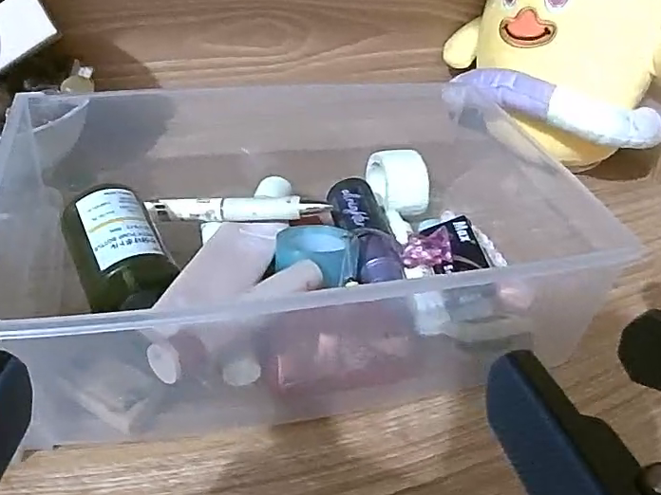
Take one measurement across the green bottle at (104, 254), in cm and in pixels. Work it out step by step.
Actual size ≈ 3.8 cm
Endpoints: (75, 266), (157, 233)
Size in pixels = √((157 - 75)² + (266 - 233)²) = 88 px
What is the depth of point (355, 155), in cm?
34.0
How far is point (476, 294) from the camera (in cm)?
19.4
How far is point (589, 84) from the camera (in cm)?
32.6
